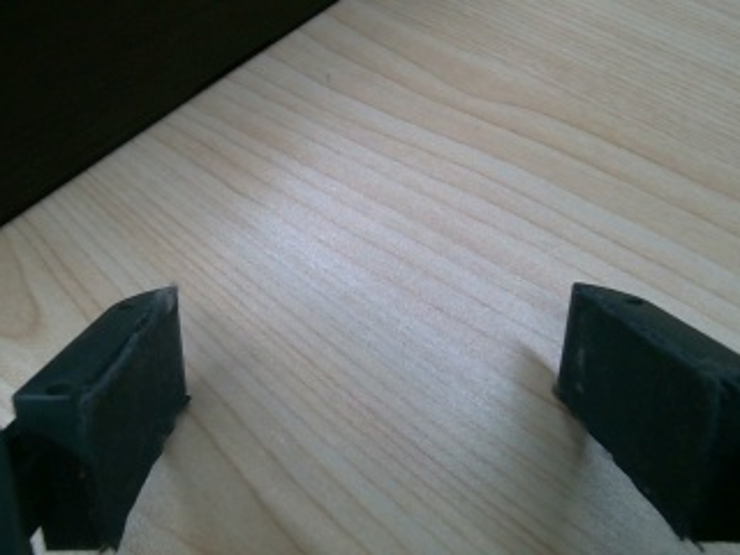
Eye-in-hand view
What's the z-distance of the spot at pixel [262, 49] from the camera in m?
0.15

Please give distance of the spot at pixel [153, 35] from the spot at pixel [262, 49]. I need it in m.
0.04

How far is the spot at pixel [213, 512] from me, looking through this camera in m?
0.09

What depth would a depth sensor at the camera report for the spot at pixel [121, 389] in m?
0.06

Quick one: depth of the spot at pixel [167, 276] in m?
0.11

depth from camera for the spot at pixel [572, 385]
I need it in m.
0.10

Estimate the camera's range to the spot at pixel [343, 105]. I need it in m.
0.14

